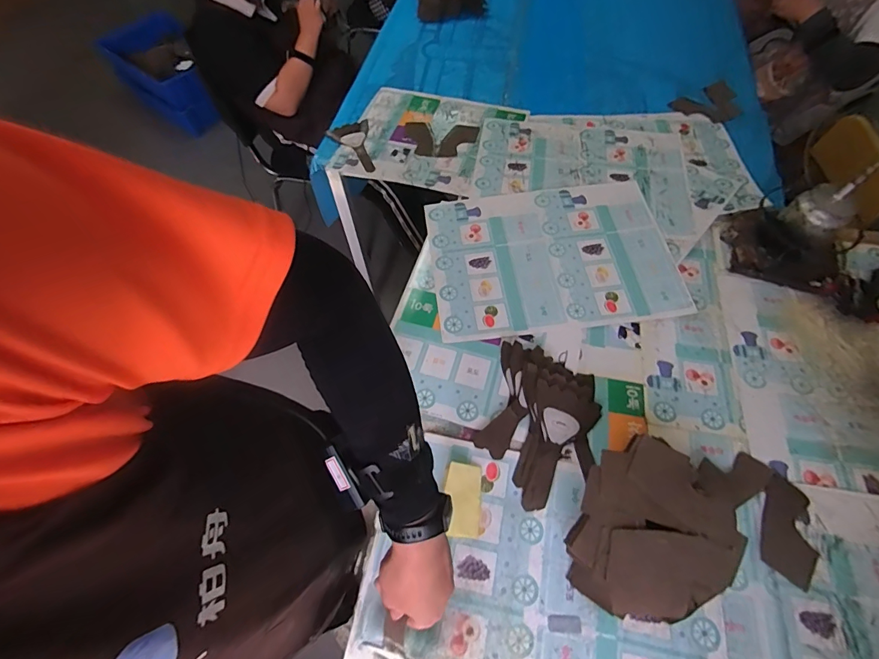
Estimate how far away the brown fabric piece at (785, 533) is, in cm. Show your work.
Opposite edges: (773, 473), (805, 591)
Actual size ≈ 17.9 cm
Size in the image = sqrt((805 - 773)^2 + (591 - 473)^2) = 122 px
Focal length ≈ 420 px
Distance = focal length * actual size / size in the image = 420 * 17.9 / 122 = 61.6 cm
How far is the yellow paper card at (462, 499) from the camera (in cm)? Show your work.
Opposite edges: (461, 462), (461, 538)
Actual size ≈ 11.8 cm
Size in the image = 538 - 462 = 76 px
Distance = focal length * actual size / size in the image = 420 * 11.8 / 76 = 65.2 cm
